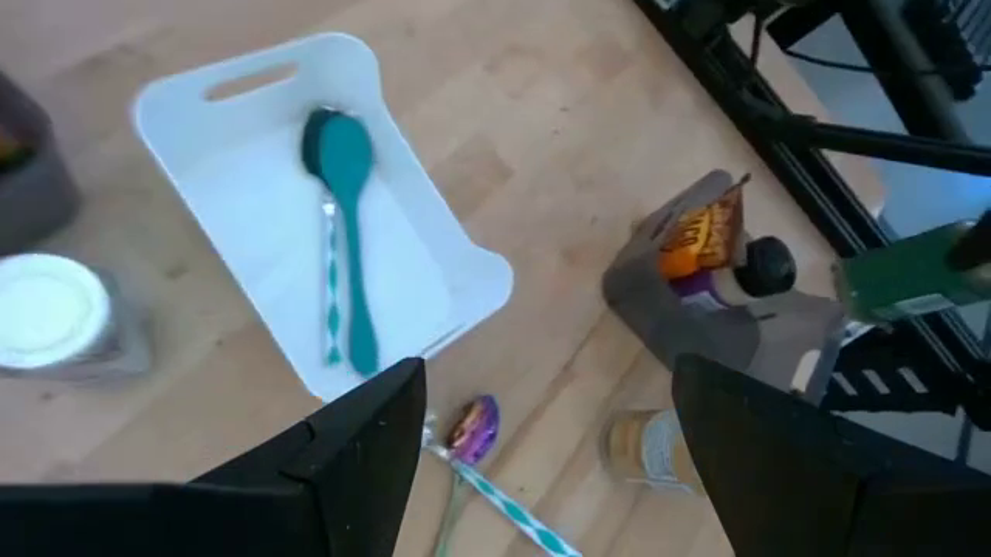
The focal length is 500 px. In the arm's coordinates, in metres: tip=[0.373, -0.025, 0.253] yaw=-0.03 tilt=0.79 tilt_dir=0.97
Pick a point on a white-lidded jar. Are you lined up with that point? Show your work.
White-lidded jar: at (54, 311)
Going straight down, the gripper lands at: (329, 413)
Gap right in the image: about -0.124 m
Gap up in the image: about 0.032 m
Image right, in the arm's axes = (cos(yaw), sin(yaw)) = (cos(-0.03), sin(-0.03)) = (1.000, -0.030)
Image up, in the arm's axes = (-sin(yaw), cos(yaw)) = (0.030, 1.000)
Move = gap right * image right + gap up * image up = -0.124 * (1.000, -0.030) + 0.032 * (0.030, 1.000) = (-0.123, 0.036) m
Target = tip + move = (0.373, -0.025) + (-0.123, 0.036) = (0.250, 0.011) m
Length of the move = sqrt((-0.123)^2 + 0.036^2) = 0.128 m
Lined up (within 0.02 m)? 0.128 >= 0.02, so no
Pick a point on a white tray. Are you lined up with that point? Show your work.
White tray: at (234, 172)
Going straight down, the gripper lands at: (329, 413)
Gap right in the image: about -0.076 m
Gap up in the image: about 0.153 m
Image right, in the arm's axes = (cos(yaw), sin(yaw)) = (cos(-0.03), sin(-0.03)) = (1.000, -0.030)
Image up, in the arm's axes = (-sin(yaw), cos(yaw)) = (0.030, 1.000)
Move = gap right * image right + gap up * image up = -0.076 * (1.000, -0.030) + 0.153 * (0.030, 1.000) = (-0.071, 0.155) m
Target = tip + move = (0.373, -0.025) + (-0.071, 0.155) = (0.302, 0.130) m
Length of the move = sqrt((-0.071)^2 + 0.155^2) = 0.170 m
Lined up (within 0.02 m)? 0.170 >= 0.02, so no
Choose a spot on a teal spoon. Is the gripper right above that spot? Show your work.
Teal spoon: at (353, 248)
Going straight down, the gripper lands at: (329, 413)
Gap right in the image: about 0.004 m
Gap up in the image: about 0.110 m
Image right, in the arm's axes = (cos(yaw), sin(yaw)) = (cos(-0.03), sin(-0.03)) = (1.000, -0.030)
Image up, in the arm's axes = (-sin(yaw), cos(yaw)) = (0.030, 1.000)
Move = gap right * image right + gap up * image up = 0.004 * (1.000, -0.030) + 0.110 * (0.030, 1.000) = (0.007, 0.110) m
Target = tip + move = (0.373, -0.025) + (0.007, 0.110) = (0.380, 0.085) m
Length of the move = sqrt(0.007^2 + 0.110^2) = 0.110 m
Lined up (within 0.02 m)? 0.110 >= 0.02, so no
